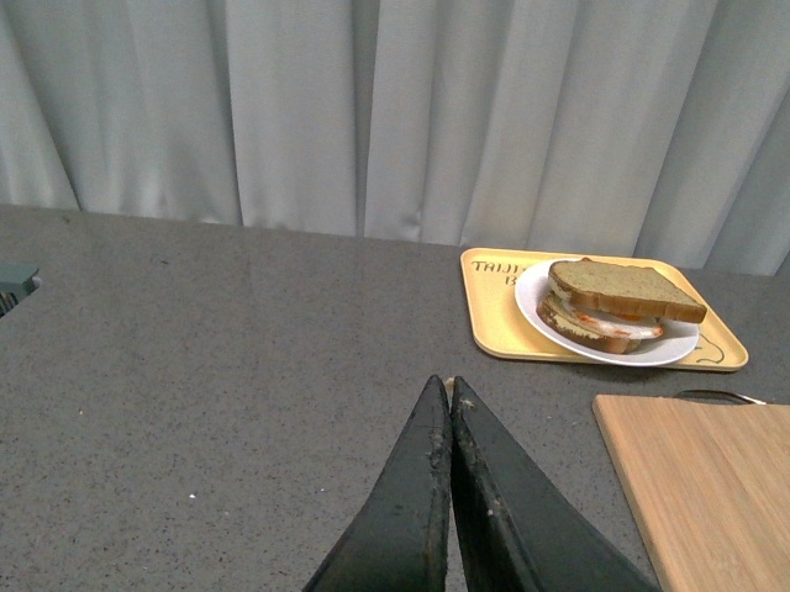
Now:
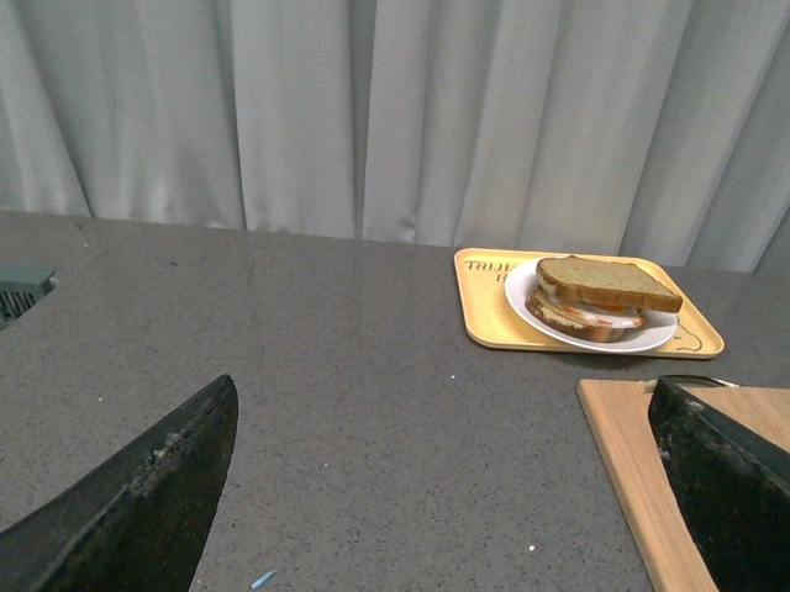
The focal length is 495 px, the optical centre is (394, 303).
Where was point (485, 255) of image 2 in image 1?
[494, 256]
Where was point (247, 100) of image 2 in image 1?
[243, 89]
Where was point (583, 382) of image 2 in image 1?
[599, 398]
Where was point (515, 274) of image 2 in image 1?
[526, 278]
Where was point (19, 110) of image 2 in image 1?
[0, 97]
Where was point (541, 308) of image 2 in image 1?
[554, 316]
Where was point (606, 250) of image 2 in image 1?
[621, 251]
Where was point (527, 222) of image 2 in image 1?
[538, 220]
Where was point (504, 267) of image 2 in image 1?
[513, 268]
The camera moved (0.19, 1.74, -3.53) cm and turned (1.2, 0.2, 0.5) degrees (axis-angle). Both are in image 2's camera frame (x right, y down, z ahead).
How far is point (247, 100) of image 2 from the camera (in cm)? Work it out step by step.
Match in image 1: (243, 89)
Lens distortion: small
With the camera's turn undone = (243, 89) rotated by (-1.2, -0.2, -0.5) degrees = (241, 102)
Shift in x = 241 − 247 = -6 px, too small to triangulate
Depth ≈ 66.7 cm
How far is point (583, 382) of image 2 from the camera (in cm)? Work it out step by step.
Match in image 1: (599, 398)
Lens distortion: small
With the camera's turn undone = (599, 398) rotated by (-1.2, -0.2, -0.5) degrees = (599, 407)
Shift in y = 407 − 382 = 25 px
Pixels from centre = 407 − 303 = 104 px
Depth = (focal length × move down − pixels from centre × move ahead) / shift = (495 × 1.74 − 104 × (-3.53)) / 25 = (861.3 − (-367.12)) / 25 = 1228.42 / 25 = 49.1 cm
